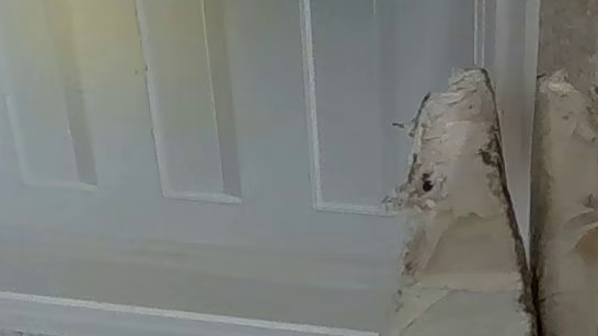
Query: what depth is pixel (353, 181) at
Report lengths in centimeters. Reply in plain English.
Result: Pixel (353, 181) appears at a camera distance of 25.2 centimeters.
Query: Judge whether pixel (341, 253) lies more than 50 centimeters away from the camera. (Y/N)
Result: N.
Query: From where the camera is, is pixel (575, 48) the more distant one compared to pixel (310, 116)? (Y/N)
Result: N.
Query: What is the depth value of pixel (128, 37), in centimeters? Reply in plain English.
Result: From where the picture was taken, pixel (128, 37) is about 25.5 centimeters away.
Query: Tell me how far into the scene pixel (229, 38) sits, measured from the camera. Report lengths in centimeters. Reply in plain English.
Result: The distance from the camera to pixel (229, 38) comes out to 24.2 centimeters.
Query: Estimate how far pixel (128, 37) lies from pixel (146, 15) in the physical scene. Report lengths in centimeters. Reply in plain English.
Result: The estimated distance from pixel (128, 37) to pixel (146, 15) is 1.1 centimeters.
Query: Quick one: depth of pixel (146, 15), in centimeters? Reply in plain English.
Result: By my estimate, pixel (146, 15) is 24.9 centimeters from the camera.
